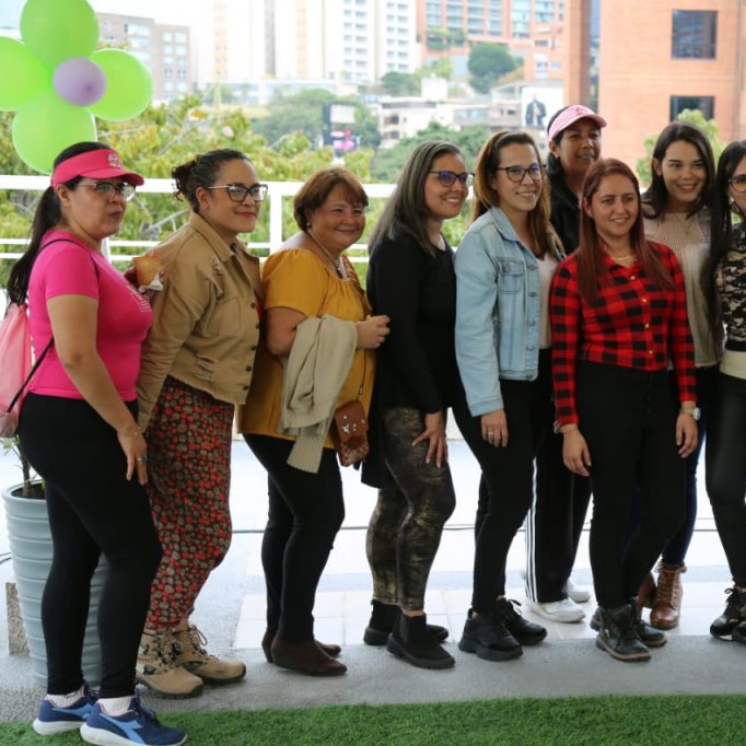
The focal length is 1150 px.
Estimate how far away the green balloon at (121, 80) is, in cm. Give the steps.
Endpoints: (121, 49), (121, 121)
Physical size ≈ 24.8 cm
Size in the image = 121 − 49 = 72 px
Depth = focal length × physical size / size in the image = 1150 × 24.8 / 72 = 396.1 cm
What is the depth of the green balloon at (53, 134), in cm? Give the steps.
Endpoints: (20, 158), (88, 110)
Physical size ≈ 27.7 cm
Size in the image = √((88 − 20)² + (158 − 110)²) = 83 px
Depth = focal length × physical size / size in the image = 1150 × 27.7 / 83 = 383.8 cm
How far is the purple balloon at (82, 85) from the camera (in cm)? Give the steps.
Endpoints: (52, 82), (106, 82)
Physical size ≈ 18.3 cm
Size in the image = 106 − 52 = 54 px
Depth = focal length × physical size / size in the image = 1150 × 18.3 / 54 = 389.7 cm
